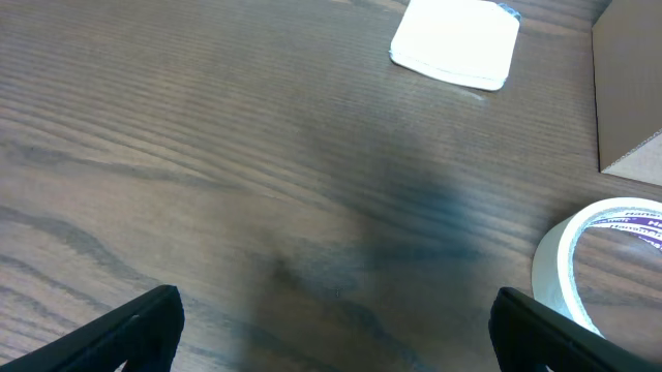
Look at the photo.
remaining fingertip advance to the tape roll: 7.6 cm.
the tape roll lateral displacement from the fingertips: Right 15.3 cm.
